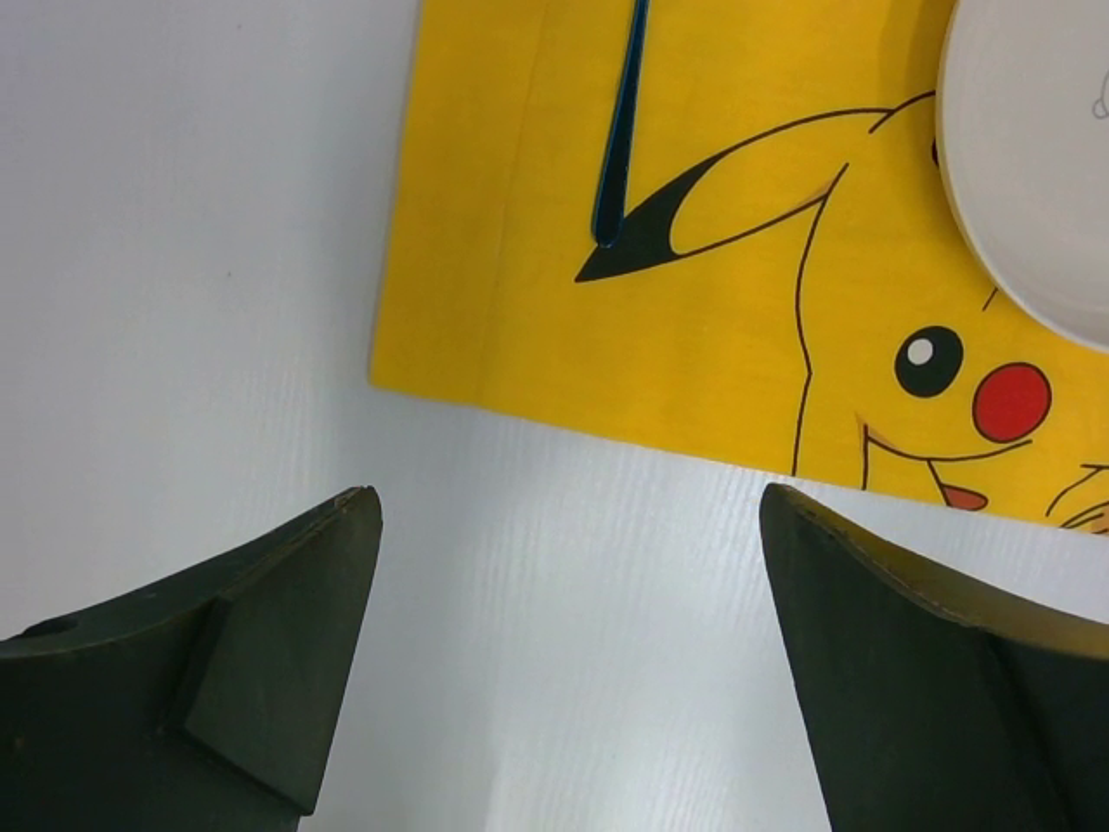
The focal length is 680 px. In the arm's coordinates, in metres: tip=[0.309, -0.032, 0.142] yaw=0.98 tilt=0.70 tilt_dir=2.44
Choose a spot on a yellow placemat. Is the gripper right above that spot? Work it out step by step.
Yellow placemat: at (791, 312)
Spot straight below the gripper: (542, 411)
Error right in the image ≈ 0.100 m
Error up in the image ≈ 0.038 m
Image right, in the arm's axes = (cos(yaw), sin(yaw)) = (cos(0.98), sin(0.98)) = (0.557, 0.830)
Image up, in the arm's axes = (-sin(yaw), cos(yaw)) = (-0.830, 0.557)
Move = error right * image right + error up * image up = 0.100 * (0.557, 0.830) + 0.038 * (-0.830, 0.557) = (0.024, 0.104) m
Target = tip + move = (0.309, -0.032) + (0.024, 0.104) = (0.333, 0.072) m
Length of the move = sqrt(0.024^2 + 0.104^2) = 0.107 m
Lined up (within 0.02 m)? 0.107 >= 0.02, so no
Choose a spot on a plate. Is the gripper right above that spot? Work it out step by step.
Plate: at (1023, 129)
Spot straight below the gripper: (542, 411)
Error right in the image ≈ 0.185 m
Error up in the image ≈ 0.107 m
Image right, in the arm's axes = (cos(yaw), sin(yaw)) = (cos(0.98), sin(0.98)) = (0.557, 0.830)
Image up, in the arm's axes = (-sin(yaw), cos(yaw)) = (-0.830, 0.557)
Move = error right * image right + error up * image up = 0.185 * (0.557, 0.830) + 0.107 * (-0.830, 0.557) = (0.014, 0.213) m
Target = tip + move = (0.309, -0.032) + (0.014, 0.213) = (0.323, 0.181) m
Length of the move = sqrt(0.014^2 + 0.213^2) = 0.213 m
Lined up (within 0.02 m)? 0.213 >= 0.02, so no
